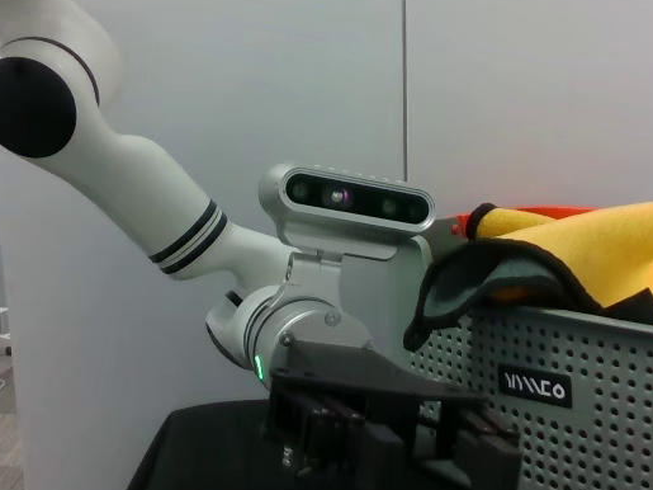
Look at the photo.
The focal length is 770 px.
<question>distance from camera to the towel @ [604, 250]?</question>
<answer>22.2 in</answer>
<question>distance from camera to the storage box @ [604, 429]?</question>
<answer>19.4 in</answer>
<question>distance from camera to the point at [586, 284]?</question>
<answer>21.8 in</answer>
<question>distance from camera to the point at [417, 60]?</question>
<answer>29.4 in</answer>
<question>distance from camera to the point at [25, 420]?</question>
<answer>31.4 in</answer>
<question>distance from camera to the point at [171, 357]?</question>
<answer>31.3 in</answer>
